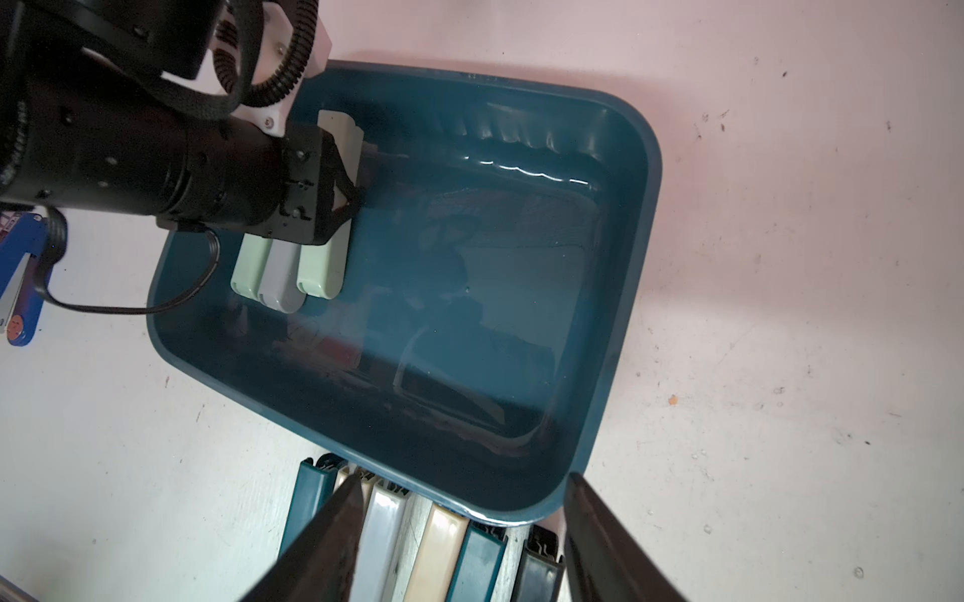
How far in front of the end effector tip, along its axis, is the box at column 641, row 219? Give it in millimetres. 126
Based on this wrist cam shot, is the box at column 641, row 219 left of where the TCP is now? nope
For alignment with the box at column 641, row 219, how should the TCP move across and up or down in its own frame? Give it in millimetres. 95 to the right, then 41 up
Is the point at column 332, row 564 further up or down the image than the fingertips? down
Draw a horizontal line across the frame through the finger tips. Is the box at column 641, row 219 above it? yep
